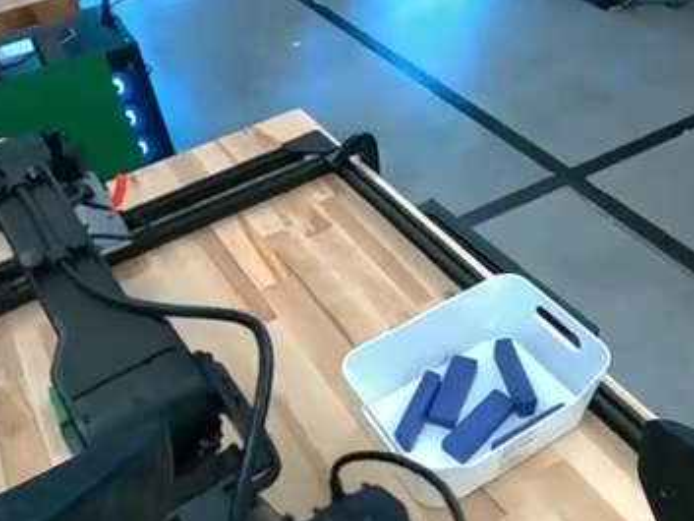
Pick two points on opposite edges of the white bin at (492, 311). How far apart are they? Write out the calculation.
Actual size ≈ 15.1 cm
Edges: (438, 305), (530, 452)
Apparent size = √((530 - 438)² + (452 - 305)²) = 173 px
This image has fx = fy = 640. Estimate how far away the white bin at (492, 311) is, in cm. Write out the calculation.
Depth = focal length × actual size / apparent size = 640 × 15.1 / 173 = 55.9 cm
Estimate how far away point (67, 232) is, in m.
0.342
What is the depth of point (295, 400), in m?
0.624
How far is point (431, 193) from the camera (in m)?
2.201
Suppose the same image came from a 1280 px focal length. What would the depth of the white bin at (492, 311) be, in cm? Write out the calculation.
Depth = focal length × actual size / apparent size = 1280 × 15.1 / 173 = 111.7 cm
